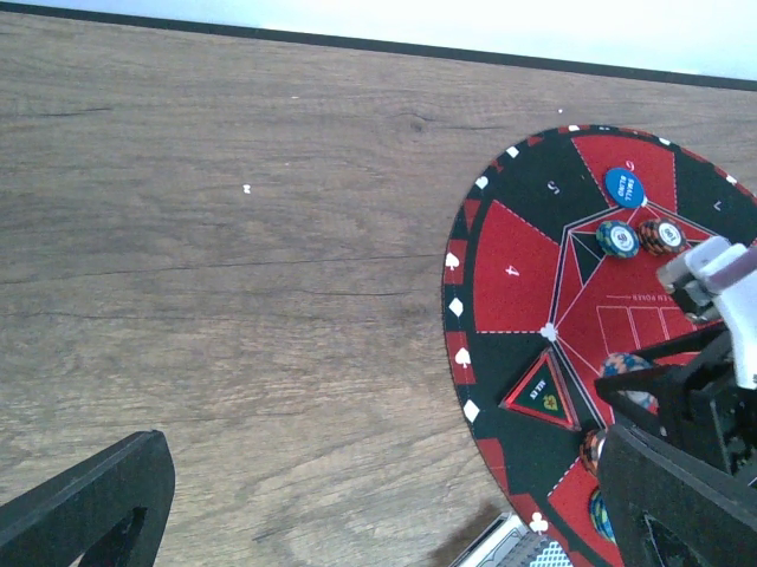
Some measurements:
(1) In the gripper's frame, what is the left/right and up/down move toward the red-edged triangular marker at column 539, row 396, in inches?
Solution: right: 5.0 in and down: 6.5 in
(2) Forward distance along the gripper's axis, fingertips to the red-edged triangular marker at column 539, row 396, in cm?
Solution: 23.0 cm
